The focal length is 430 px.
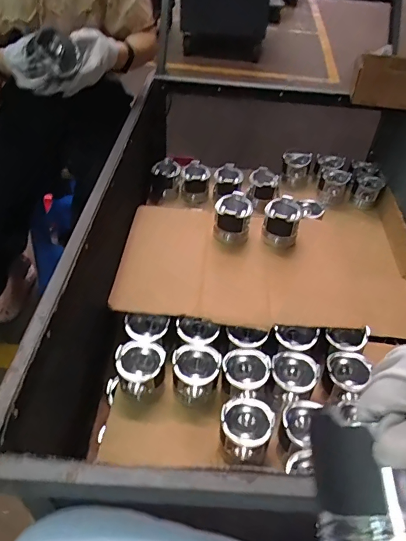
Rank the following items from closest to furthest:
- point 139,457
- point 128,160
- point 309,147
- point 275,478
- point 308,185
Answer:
point 275,478 < point 139,457 < point 128,160 < point 308,185 < point 309,147

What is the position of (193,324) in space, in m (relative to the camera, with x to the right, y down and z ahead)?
(-0.017, 0.107, 0.850)

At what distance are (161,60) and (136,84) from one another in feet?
0.433

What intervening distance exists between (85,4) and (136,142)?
35.2 cm

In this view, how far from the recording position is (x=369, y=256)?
1098 millimetres

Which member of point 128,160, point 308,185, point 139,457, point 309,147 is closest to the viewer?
point 139,457

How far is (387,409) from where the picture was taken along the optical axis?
22.1 cm

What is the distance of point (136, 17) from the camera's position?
1010 mm

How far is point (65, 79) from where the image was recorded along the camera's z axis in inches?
31.37

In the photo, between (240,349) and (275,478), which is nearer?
(275,478)

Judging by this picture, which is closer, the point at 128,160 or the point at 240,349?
the point at 240,349

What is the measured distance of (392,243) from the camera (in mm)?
1180

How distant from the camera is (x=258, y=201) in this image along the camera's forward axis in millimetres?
1225

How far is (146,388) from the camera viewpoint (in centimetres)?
75.2

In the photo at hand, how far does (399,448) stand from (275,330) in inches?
24.13

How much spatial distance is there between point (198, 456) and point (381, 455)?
581 mm

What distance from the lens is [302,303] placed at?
1.038 meters

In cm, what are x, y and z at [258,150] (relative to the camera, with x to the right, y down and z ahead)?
(21.5, -46.1, 163.8)

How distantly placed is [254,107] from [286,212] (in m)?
0.532

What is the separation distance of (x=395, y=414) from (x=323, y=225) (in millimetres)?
932

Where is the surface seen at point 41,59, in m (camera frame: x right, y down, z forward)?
(-0.280, -0.367, 0.748)

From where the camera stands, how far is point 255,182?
1.235m
